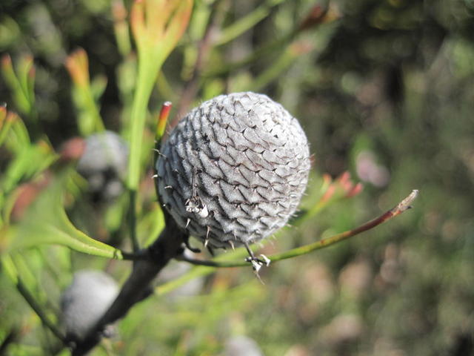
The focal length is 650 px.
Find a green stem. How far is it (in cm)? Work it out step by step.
Position in the image: (317, 243)
Edge pixels: (181, 259), (417, 194)
Span in the image = √((417 - 181)² + (259 - 194)²) = 245 px
Actual span ≈ 2.8 cm
Depth = focal length × actual span / span in the image = 650 × 2.8 / 245 = 7.4 cm
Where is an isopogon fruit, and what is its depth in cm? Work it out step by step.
Position in the image: (234, 169)
Edge pixels: (181, 227), (287, 111)
Span in the image = √((287 - 181)² + (227 - 111)²) = 157 px
Actual span ≈ 1.8 cm
Depth = focal length × actual span / span in the image = 650 × 1.8 / 157 = 7.5 cm
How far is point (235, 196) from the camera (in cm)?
7.5
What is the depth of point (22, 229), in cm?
5.6
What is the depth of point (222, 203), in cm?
7.5
